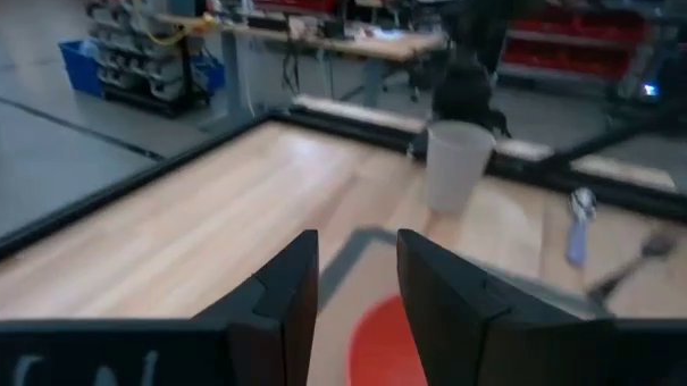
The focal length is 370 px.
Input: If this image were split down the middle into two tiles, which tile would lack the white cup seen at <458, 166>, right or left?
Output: left
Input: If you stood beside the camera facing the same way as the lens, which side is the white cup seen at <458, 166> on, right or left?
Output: right
